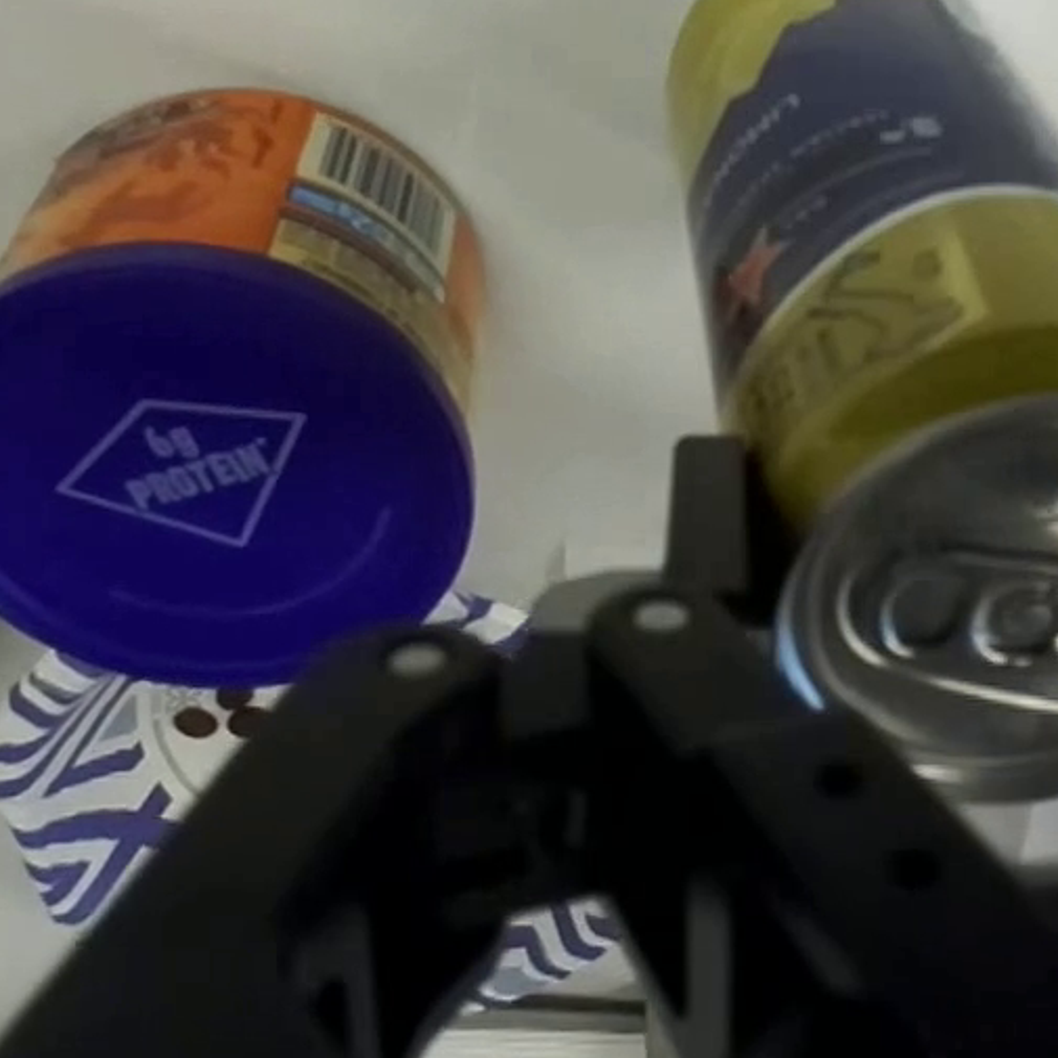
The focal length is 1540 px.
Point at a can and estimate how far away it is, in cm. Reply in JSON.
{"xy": [185, 438], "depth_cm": 24.0}
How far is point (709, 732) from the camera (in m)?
0.102
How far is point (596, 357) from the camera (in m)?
0.311
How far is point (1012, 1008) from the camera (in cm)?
7.4
